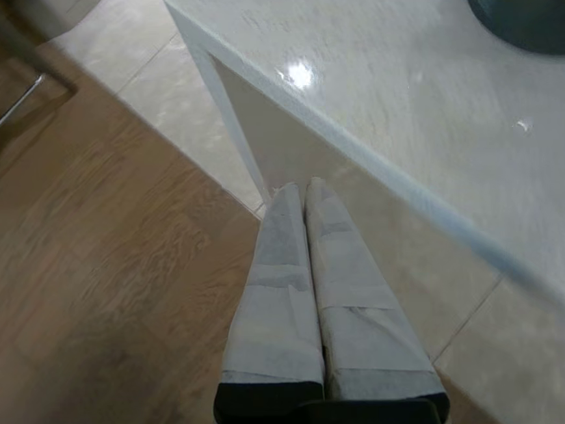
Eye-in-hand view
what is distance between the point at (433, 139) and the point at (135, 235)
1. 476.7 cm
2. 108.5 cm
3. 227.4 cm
2
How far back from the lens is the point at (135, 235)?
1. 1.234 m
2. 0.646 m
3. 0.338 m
1
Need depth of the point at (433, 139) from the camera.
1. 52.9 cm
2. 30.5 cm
2
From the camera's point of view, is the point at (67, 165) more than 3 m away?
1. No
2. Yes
1
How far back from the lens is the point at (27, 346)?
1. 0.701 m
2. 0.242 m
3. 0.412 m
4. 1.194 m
4
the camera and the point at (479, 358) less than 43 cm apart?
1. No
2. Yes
1
